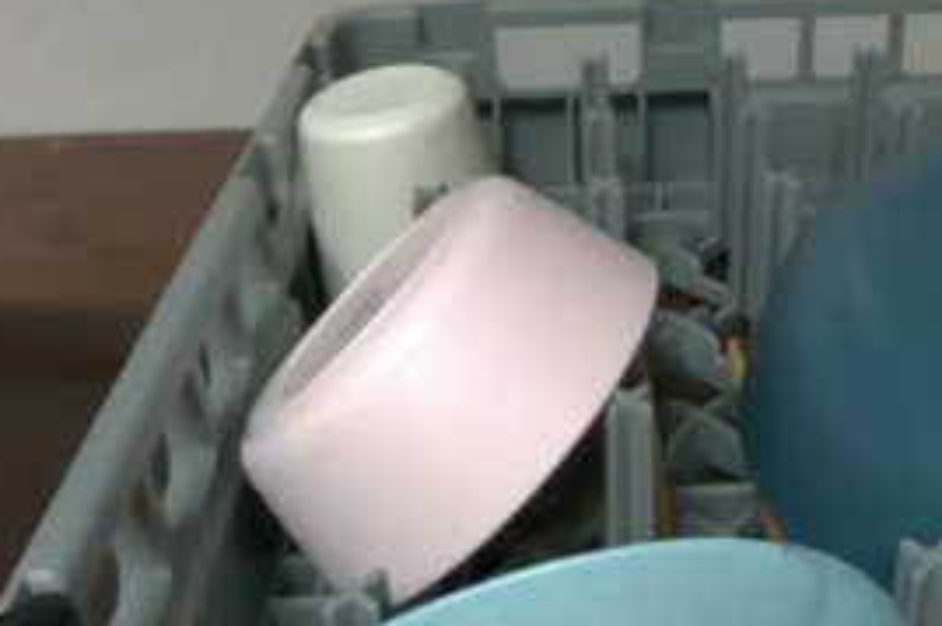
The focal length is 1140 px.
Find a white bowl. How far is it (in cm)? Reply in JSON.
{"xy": [425, 407], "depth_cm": 23.8}
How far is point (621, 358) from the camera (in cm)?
25.5
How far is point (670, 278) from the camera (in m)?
0.431
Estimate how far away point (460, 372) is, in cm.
24.0
